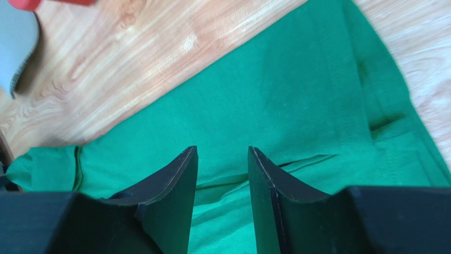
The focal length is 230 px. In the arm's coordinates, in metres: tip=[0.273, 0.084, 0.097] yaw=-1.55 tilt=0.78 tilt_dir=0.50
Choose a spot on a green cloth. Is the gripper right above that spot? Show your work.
Green cloth: pixel (301, 97)
Where the gripper would land: (258, 127)
Offset right in the image ≈ 0.040 m
Offset up in the image ≈ 0.030 m
Image right, in the arm's axes = (cos(yaw), sin(yaw)) = (cos(-1.55), sin(-1.55)) = (0.021, -1.000)
Image up, in the arm's axes = (-sin(yaw), cos(yaw)) = (1.000, 0.021)
Move = offset right × image right + offset up × image up = 0.040 × (0.021, -1.000) + 0.030 × (1.000, 0.021) = (0.031, -0.039) m
New position = tip + move = (0.273, 0.084) + (0.031, -0.039) = (0.304, 0.045) m
Length of the move = √(0.031² + (-0.039)²) = 0.050 m
Lined up (within 0.02 m)? 0.050 ≥ 0.02, so no
